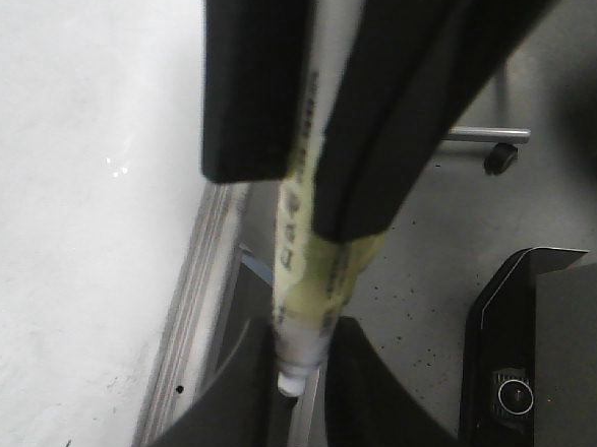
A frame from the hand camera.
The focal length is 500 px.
### What's the as-the-crow-flies distance from pixel 368,238 to the grey speckled floor at 435,252?
A: 7667 mm
B: 1900 mm
C: 3817 mm
D: 946 mm
D

### Is it pixel 167,221 or the grey speckled floor at 435,252 that's closer to the camera?
A: pixel 167,221
B: the grey speckled floor at 435,252
A

### Is the chair caster at 502,156 further back in the scene than the marker at 303,283?
A: Yes
B: No
A

### Estimate depth: pixel 529,169.
A: 1012 mm
B: 1928 mm
A

